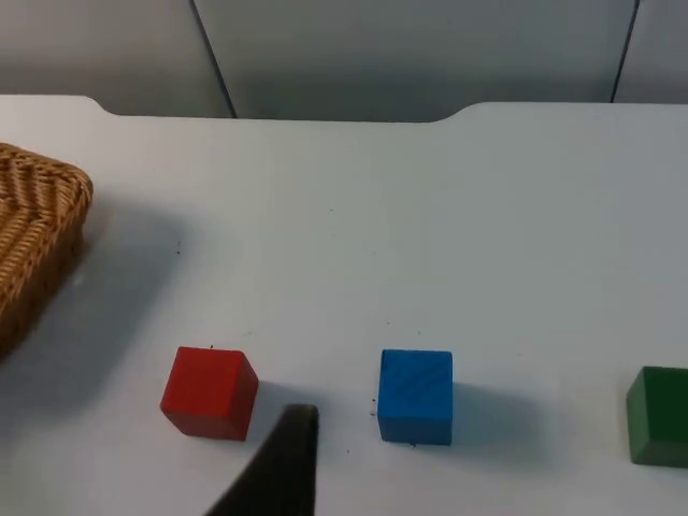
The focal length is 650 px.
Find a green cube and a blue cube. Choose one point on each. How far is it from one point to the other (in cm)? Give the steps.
Green cube: pixel (658, 430), depth ≈ 40.4 cm
Blue cube: pixel (415, 396), depth ≈ 43.3 cm
Difference across the image ≈ 14.5 cm
Depth difference = 43.3 - 40.4 = 2.9 cm
Straight-line distance = sqrt(difference across the image^2 + depth difference^2) = sqrt(14.5^2 + 2.9^2) = 14.8 cm
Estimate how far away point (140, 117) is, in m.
0.70
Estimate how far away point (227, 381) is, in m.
0.46
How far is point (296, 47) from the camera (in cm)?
65.8
